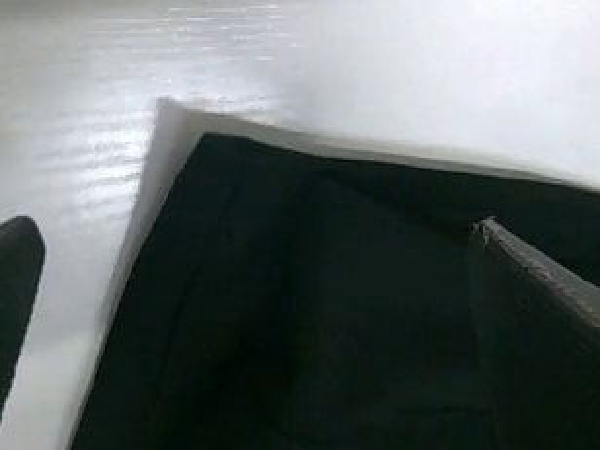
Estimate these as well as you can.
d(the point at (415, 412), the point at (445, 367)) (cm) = 1.8
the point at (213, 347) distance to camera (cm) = 21.6
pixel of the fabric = (302, 334)
